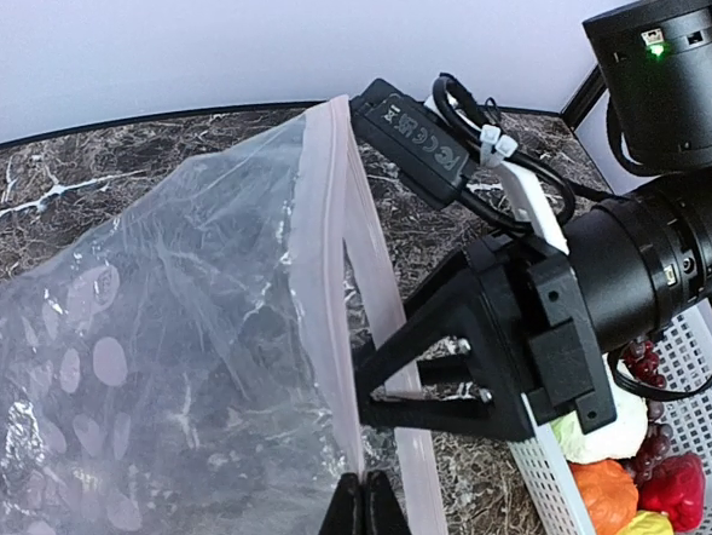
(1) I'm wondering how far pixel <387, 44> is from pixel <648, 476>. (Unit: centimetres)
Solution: 56.8
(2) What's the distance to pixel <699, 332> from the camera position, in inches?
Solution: 12.7
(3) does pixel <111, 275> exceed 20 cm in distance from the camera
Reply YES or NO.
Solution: YES
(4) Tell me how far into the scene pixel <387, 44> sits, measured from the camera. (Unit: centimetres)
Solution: 47.2
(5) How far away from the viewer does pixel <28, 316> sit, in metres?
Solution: 0.291
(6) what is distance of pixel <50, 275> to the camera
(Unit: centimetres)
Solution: 31.2
